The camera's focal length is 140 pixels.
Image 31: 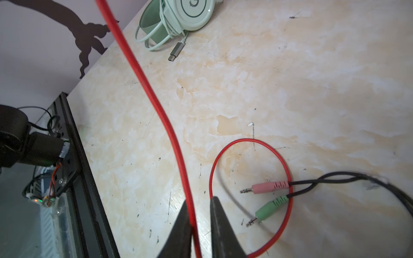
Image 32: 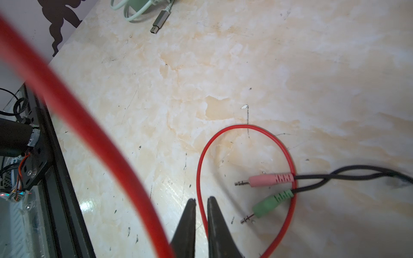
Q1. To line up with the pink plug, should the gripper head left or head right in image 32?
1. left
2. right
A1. 2. right

